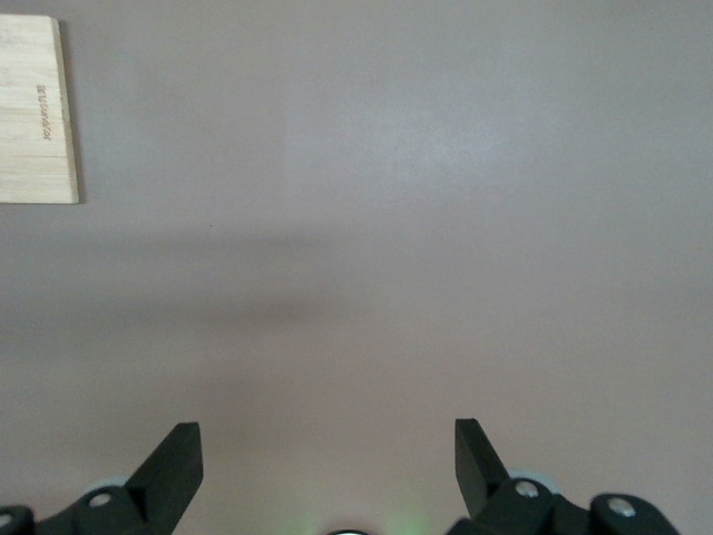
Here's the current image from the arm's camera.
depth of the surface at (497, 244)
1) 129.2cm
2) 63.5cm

2

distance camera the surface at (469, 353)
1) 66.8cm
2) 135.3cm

1

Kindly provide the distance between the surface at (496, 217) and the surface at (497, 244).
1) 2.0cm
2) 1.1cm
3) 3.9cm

3

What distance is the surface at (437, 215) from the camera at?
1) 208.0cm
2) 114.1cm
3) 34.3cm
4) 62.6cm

4

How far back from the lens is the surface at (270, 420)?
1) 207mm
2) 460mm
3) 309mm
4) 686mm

4

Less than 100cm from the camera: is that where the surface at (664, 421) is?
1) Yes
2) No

1

